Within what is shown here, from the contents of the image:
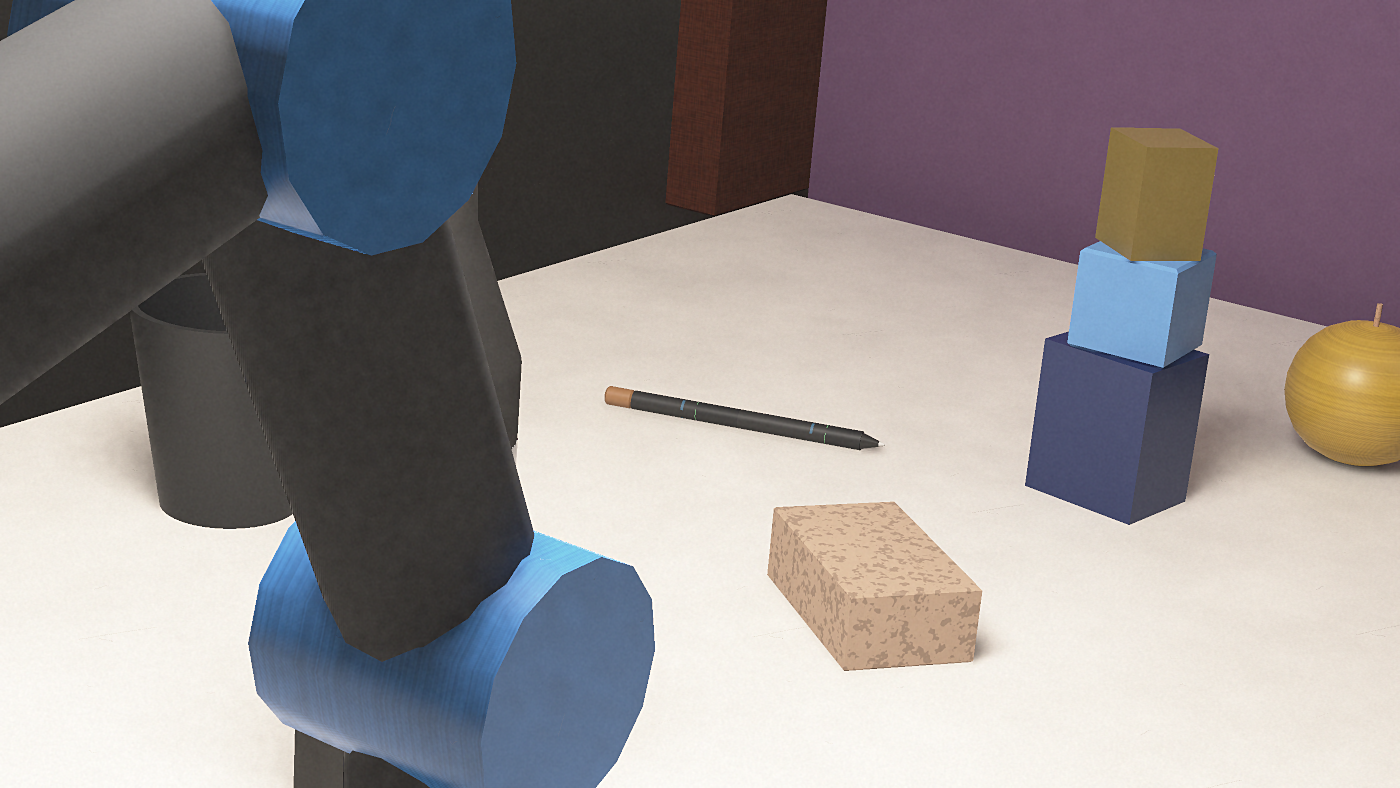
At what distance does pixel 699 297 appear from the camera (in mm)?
1177

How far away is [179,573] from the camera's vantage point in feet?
2.65

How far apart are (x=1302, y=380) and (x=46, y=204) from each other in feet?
2.49

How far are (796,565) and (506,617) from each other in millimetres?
364

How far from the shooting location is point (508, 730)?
46.5 centimetres

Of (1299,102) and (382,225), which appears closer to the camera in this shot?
(382,225)

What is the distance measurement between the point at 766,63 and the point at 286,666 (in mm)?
3560

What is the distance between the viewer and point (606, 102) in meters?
4.78

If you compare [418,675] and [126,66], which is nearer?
[126,66]

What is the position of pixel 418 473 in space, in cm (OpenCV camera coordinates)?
(-5.4, 1.5, 44.0)

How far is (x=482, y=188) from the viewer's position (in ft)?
13.23

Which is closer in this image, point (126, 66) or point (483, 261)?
point (126, 66)

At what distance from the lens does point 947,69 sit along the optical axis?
53.54 inches

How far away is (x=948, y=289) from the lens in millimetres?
1228

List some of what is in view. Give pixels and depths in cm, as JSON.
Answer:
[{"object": "box", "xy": [873, 586], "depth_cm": 77.6}]

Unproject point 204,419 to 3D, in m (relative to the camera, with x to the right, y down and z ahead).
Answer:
(-0.180, 0.009, 0.827)

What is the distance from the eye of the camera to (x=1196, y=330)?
3.052 ft

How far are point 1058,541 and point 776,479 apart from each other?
120mm
